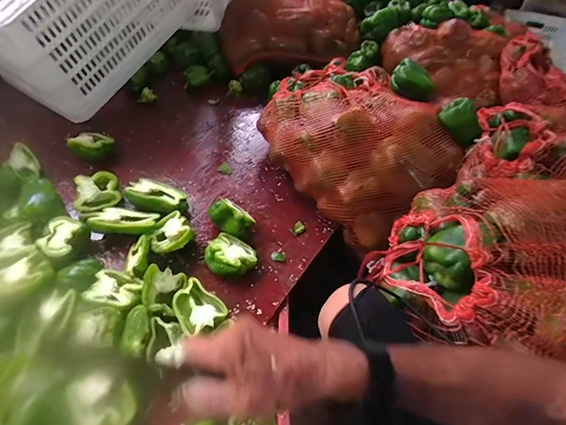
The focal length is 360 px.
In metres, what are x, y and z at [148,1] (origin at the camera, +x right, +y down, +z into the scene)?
(-0.336, -0.529, 0.905)

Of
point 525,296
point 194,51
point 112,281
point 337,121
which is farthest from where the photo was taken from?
point 194,51

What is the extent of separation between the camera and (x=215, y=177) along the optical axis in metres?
0.841

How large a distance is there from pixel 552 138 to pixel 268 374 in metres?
0.689

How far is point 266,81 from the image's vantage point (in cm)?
105.8

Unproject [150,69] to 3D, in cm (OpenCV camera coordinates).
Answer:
(-36.6, -39.2, 99.1)

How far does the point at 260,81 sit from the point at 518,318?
87.5 centimetres

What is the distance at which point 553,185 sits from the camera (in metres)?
0.567

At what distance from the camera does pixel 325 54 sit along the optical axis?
3.502 ft

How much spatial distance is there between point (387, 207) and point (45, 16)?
789 mm

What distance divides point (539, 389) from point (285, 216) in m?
0.545

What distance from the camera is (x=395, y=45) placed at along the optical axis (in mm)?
1035

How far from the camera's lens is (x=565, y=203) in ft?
1.657

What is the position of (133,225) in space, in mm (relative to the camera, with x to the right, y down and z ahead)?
(-279, 25, 673)

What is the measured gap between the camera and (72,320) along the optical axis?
54.5cm

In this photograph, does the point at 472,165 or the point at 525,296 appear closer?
the point at 525,296

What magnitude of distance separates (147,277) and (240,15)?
0.829m

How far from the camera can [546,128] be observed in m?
0.684

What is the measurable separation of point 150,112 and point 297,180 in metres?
0.481

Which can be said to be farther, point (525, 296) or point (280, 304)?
point (280, 304)

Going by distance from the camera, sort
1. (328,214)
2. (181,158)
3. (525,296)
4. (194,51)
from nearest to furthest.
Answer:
(525,296)
(328,214)
(181,158)
(194,51)

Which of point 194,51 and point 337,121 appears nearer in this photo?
point 337,121

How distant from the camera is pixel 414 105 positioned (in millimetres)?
757
